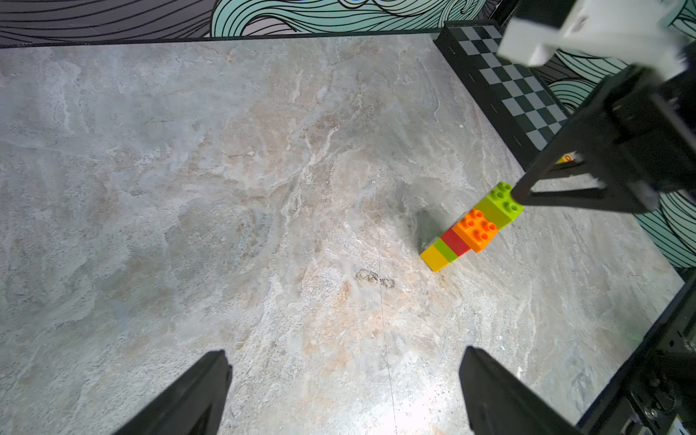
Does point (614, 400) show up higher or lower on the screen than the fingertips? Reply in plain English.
In the 2D image, point (614, 400) appears lower than the fingertips.
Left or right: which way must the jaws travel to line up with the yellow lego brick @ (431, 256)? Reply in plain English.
Hmm, right.
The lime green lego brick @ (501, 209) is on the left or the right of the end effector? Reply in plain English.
Confirmed: right.
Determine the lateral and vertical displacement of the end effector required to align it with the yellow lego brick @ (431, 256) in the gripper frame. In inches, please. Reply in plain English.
It's 4.8 inches right and 4.1 inches down in the gripper's frame.
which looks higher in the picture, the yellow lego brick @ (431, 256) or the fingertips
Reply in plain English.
In the picture, the yellow lego brick @ (431, 256) appears higher than the fingertips.
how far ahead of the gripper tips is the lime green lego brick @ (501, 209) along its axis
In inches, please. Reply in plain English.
6.5 inches from the fingertips.
